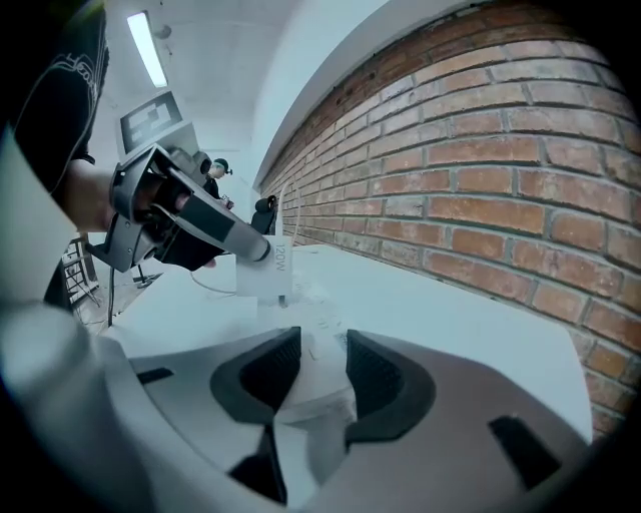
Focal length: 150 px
[request] Which is farther from the spot the photo was taken from, the charger seen at (256, 273) or pixel (269, 225)?
[reply] Pixel (269, 225)
[request] Camera-to-pixel (417, 193) range?
[reply] 304 millimetres
[request] Straight-line distance, the charger seen at (256, 273) to pixel (417, 193)?
[reply] 368 millimetres
[request] What distance separates pixel (399, 194) from pixel (182, 225)?
[reply] 421 millimetres
[request] distance from camera to pixel (414, 202)?
[reply] 315 millimetres
[request] Work out how far pixel (316, 146) is from the camera's viewpoint.
[reply] 663 millimetres
[request] I need the actual distance from pixel (278, 289) to pixel (316, 146), not the on-screen one.
[reply] 781 millimetres
